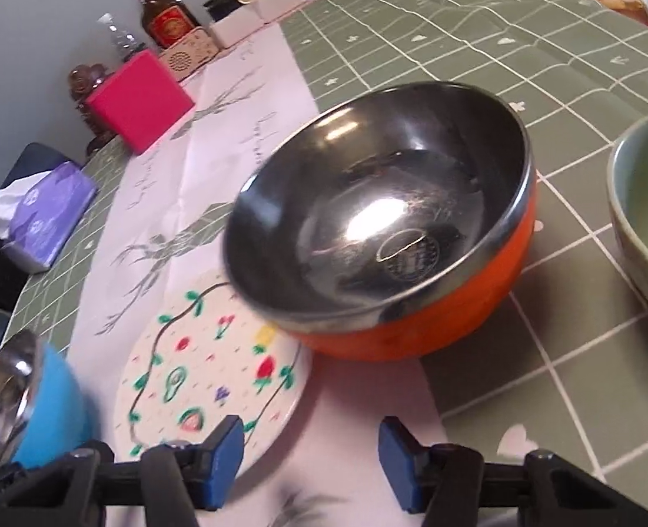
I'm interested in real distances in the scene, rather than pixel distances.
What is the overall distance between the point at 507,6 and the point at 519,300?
0.349m

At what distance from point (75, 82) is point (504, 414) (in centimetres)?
95.4

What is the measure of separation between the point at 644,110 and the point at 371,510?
266 mm

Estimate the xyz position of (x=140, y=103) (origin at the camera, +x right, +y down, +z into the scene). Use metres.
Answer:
(-0.267, -0.243, 0.584)

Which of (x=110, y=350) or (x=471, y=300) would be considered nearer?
(x=471, y=300)

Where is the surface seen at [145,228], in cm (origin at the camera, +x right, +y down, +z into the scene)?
(-18.2, -4.0, 42.5)

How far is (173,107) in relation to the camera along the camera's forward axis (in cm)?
61.4

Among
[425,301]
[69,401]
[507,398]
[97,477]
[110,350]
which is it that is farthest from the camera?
[110,350]

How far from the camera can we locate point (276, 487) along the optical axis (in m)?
0.177

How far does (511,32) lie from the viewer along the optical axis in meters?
0.325

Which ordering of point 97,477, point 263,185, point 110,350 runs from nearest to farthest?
point 97,477, point 263,185, point 110,350

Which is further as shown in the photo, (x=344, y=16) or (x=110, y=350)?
(x=344, y=16)

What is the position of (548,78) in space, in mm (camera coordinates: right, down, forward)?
(158, -136, 264)

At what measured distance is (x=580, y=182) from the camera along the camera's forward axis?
0.654ft

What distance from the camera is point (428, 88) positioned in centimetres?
18.5

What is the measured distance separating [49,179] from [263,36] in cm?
43.7

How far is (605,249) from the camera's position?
0.171m

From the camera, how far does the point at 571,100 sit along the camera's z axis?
24.0 centimetres

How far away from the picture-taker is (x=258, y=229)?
0.639 feet

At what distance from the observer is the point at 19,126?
889 mm

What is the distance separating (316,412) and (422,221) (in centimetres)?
9.8

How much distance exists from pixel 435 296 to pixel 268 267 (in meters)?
0.084

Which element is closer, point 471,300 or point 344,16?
point 471,300
